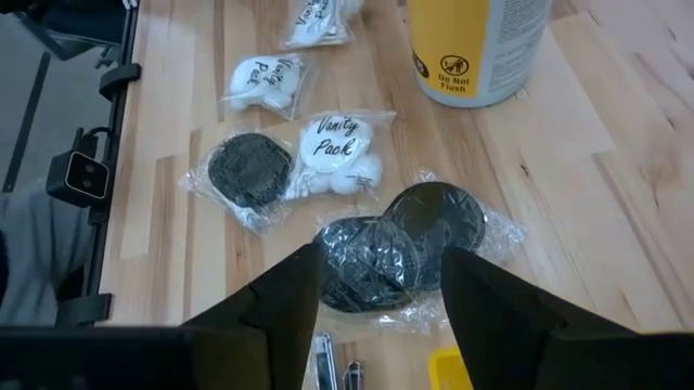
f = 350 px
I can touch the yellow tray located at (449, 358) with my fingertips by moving 5.0 centimetres to the right, 10.9 centimetres down and 6.6 centimetres forward.
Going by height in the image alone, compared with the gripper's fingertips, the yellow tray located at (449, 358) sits lower.
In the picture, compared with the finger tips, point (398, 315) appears lower.
